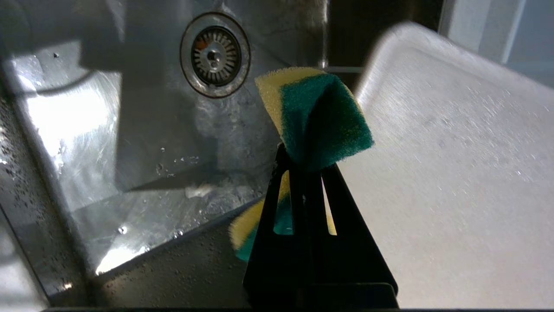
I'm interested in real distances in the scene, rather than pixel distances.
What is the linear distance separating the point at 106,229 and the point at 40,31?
0.758 feet

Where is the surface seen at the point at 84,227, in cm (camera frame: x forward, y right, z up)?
(34.3, -23.3, -8.2)

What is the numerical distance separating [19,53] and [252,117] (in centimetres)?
28.3

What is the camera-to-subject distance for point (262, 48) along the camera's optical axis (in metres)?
0.43

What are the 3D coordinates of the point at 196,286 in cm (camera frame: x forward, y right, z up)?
(38.6, -10.8, -17.2)

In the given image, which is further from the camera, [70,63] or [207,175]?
[207,175]

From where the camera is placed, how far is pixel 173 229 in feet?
1.38

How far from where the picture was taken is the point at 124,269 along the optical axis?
381mm

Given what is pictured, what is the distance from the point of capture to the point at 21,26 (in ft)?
0.90

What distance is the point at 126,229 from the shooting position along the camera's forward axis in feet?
1.23

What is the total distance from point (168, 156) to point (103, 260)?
0.16m

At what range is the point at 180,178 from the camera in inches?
16.19

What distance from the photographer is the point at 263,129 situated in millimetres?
480

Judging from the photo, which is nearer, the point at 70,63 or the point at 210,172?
the point at 70,63

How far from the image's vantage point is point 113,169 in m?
0.35

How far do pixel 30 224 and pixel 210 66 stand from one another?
28.0cm
